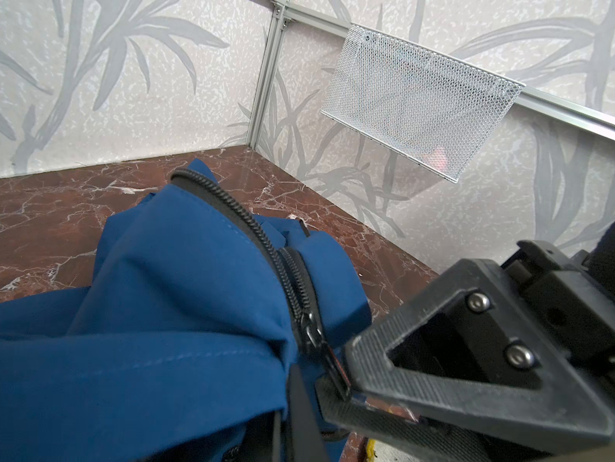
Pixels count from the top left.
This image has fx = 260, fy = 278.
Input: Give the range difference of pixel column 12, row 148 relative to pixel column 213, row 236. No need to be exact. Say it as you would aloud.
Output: Three hundred twelve millimetres.
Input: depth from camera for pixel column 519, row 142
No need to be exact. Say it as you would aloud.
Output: Five hundred eighty-two millimetres.
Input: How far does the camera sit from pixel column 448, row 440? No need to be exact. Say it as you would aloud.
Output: One hundred sixteen millimetres.
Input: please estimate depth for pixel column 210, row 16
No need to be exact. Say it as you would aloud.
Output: Five hundred seventy-eight millimetres.
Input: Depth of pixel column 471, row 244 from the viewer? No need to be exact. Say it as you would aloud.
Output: Six hundred eighty-seven millimetres.
